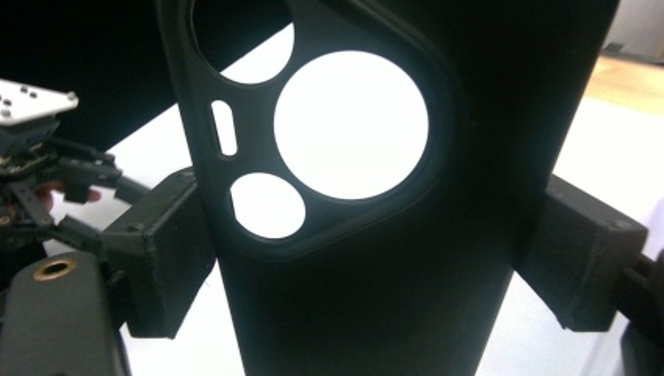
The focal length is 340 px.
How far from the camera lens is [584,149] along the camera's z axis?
30.0 centimetres

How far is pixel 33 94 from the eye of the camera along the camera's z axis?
0.28 metres

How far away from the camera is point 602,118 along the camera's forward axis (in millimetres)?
315

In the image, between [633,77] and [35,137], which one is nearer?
[35,137]

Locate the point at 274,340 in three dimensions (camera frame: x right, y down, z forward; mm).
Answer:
(-16, 42, 94)

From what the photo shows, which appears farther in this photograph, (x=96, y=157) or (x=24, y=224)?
(x=96, y=157)

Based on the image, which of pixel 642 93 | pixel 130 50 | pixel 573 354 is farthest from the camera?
pixel 130 50

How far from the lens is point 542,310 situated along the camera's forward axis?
9.09 inches

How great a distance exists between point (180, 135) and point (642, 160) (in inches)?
19.88

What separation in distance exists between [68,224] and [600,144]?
44.5 centimetres

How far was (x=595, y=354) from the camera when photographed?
0.684 feet

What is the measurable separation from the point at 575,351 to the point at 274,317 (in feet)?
0.72

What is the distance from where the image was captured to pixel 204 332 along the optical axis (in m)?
0.28

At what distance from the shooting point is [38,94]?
0.902 ft

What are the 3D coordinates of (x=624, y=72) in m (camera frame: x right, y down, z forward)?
(0.322, -0.126, 0.372)

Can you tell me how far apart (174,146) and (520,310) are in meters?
0.43

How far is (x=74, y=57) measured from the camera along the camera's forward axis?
639mm

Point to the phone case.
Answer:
(376, 204)
